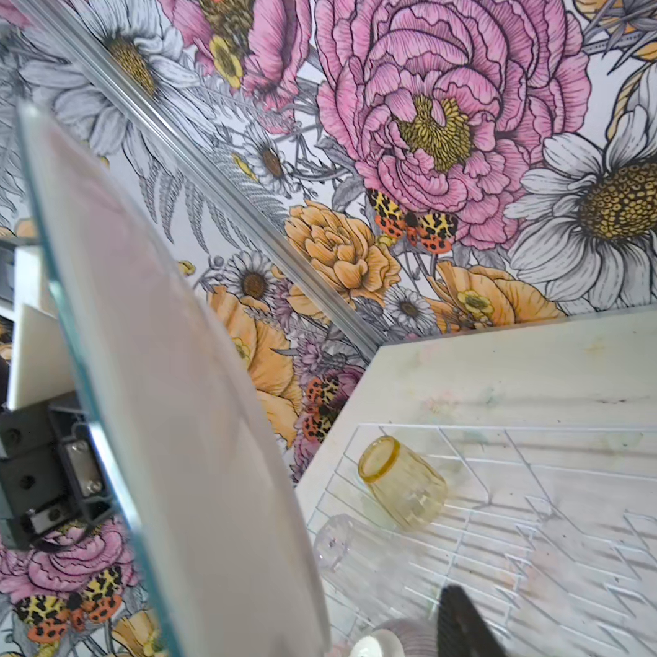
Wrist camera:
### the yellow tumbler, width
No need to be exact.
Approx. 3 inches

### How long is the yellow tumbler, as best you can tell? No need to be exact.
Approx. 5 inches

